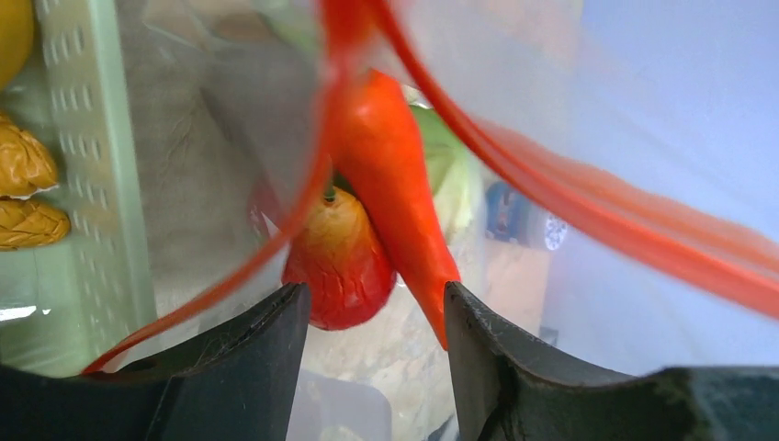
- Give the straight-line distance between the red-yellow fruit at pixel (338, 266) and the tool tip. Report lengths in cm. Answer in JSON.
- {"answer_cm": 2.6}
